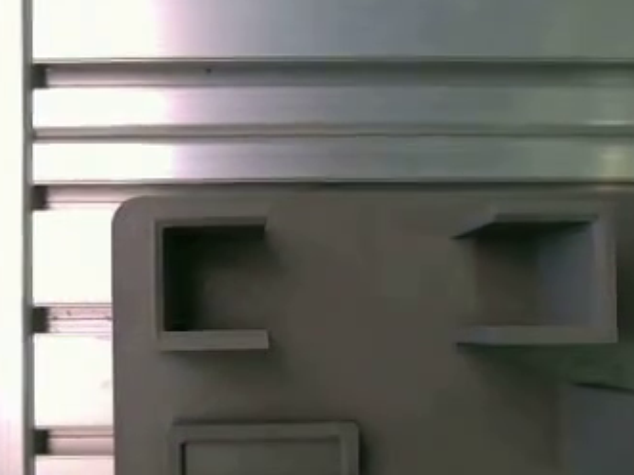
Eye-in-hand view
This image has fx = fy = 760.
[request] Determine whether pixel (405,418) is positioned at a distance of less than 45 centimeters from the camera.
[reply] yes
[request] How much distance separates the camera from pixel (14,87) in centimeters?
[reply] 24.4 centimeters
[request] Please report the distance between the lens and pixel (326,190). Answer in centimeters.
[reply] 25.4 centimeters
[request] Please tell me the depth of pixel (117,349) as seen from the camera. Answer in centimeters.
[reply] 23.5 centimeters
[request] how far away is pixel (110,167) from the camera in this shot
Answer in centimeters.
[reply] 24.6 centimeters
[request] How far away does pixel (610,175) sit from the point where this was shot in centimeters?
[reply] 26.4 centimeters
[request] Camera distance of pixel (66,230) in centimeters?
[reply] 24.2 centimeters
